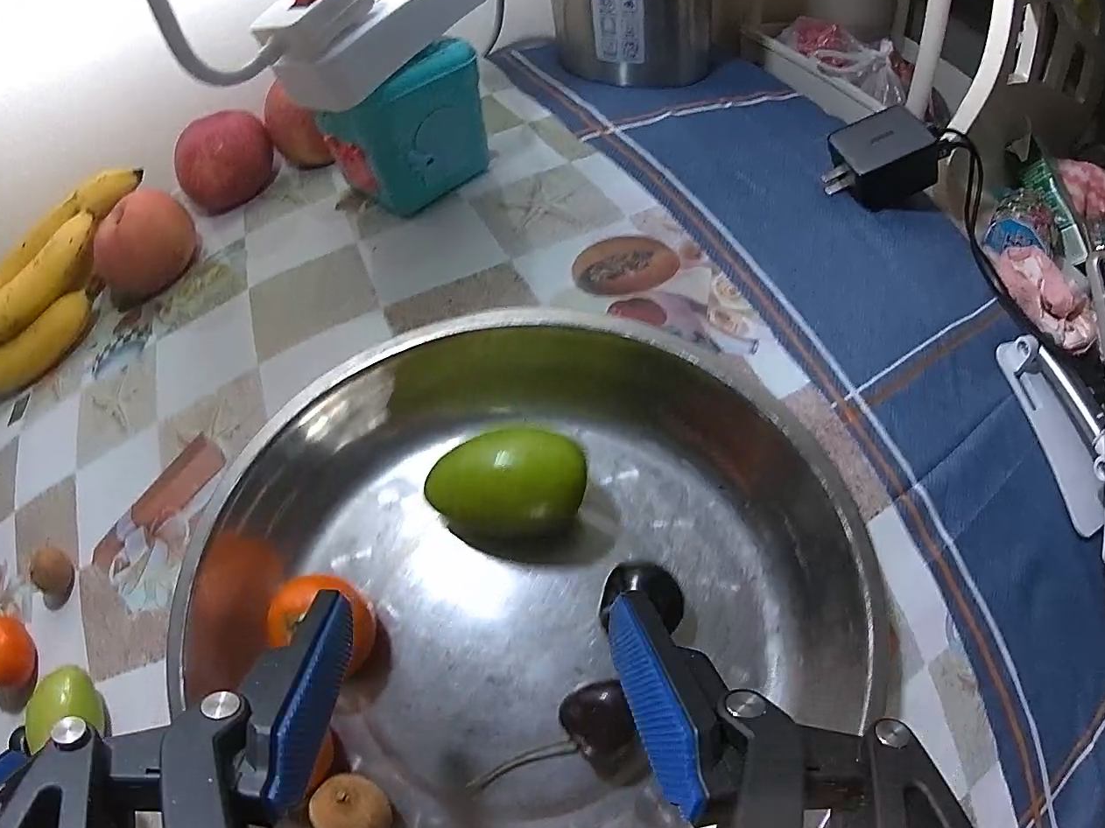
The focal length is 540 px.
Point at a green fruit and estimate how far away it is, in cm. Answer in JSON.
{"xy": [507, 494], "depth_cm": 16.7}
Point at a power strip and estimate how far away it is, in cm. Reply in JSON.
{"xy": [400, 25], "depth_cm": 18.2}
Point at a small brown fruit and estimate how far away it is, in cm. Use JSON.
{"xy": [351, 810], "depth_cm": 13.8}
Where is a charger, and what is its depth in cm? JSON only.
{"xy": [883, 156], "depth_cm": 19.9}
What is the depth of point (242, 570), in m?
0.18
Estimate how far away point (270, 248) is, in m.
0.29
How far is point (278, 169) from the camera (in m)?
0.34
